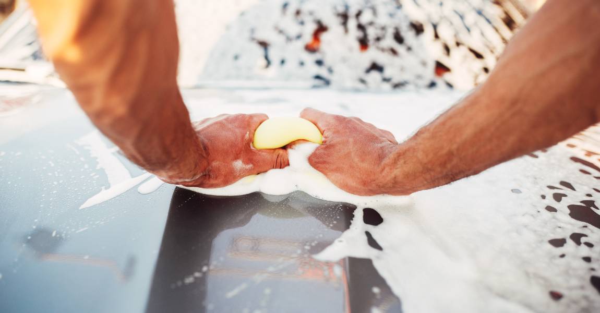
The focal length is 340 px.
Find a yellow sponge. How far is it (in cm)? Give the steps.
Position in the image: (285, 132)
Edges: (254, 135), (318, 129)
Span in the image = √((318 − 254)² + (135 − 129)²) = 64 px
Real span ≈ 7.5 cm
Distance from the camera = focal length × real span / span in the image = 340 × 7.5 / 64 = 39.8 cm
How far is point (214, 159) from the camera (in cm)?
35.1
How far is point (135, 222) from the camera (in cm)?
31.8
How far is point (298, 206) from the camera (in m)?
0.34
